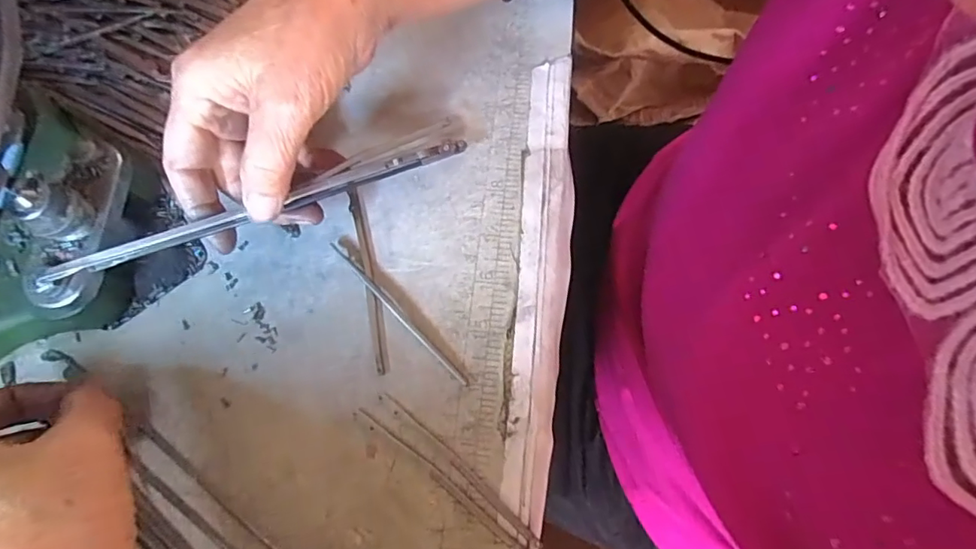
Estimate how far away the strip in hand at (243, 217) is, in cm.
24.6
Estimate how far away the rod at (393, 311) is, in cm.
26.2
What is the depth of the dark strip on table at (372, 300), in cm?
26.7
